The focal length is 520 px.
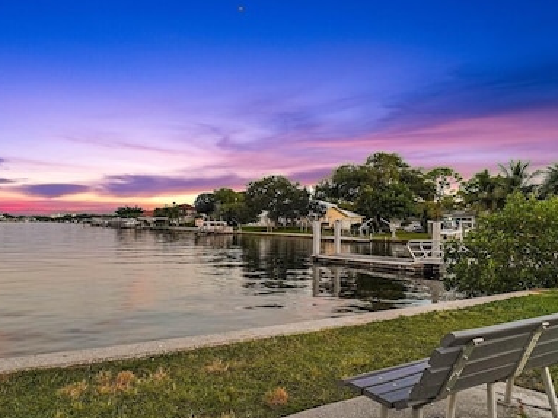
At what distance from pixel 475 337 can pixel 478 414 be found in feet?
4.99

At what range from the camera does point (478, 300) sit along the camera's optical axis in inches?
433

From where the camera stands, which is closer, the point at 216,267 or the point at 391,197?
the point at 216,267

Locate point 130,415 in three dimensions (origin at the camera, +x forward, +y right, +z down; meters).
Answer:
(4.03, -1.20, 1.67)

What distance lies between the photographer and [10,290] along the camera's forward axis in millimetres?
16892

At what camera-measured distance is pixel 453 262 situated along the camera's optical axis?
15933 mm

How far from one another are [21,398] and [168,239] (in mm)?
69275

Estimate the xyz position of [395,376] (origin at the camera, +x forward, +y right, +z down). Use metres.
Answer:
(3.74, 0.81, 1.18)

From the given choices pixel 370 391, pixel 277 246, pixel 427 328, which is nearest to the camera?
pixel 370 391

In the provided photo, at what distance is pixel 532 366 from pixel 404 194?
64317 millimetres

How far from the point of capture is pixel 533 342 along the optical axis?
3755mm

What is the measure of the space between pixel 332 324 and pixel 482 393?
3.44 metres

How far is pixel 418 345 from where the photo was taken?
6.83 m

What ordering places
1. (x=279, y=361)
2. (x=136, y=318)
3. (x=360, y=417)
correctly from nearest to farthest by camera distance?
(x=360, y=417)
(x=279, y=361)
(x=136, y=318)

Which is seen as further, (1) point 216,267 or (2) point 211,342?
(1) point 216,267

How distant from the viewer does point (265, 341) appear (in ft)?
22.2

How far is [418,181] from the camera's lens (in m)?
79.2

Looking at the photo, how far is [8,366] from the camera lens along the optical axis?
514 centimetres

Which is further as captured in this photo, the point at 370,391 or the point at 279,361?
the point at 279,361

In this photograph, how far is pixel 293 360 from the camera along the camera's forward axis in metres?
5.88

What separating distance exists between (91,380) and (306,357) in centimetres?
245

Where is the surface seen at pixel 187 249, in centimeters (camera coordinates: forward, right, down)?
(4564, -823, 366)

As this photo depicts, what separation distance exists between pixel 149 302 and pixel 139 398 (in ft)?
36.4
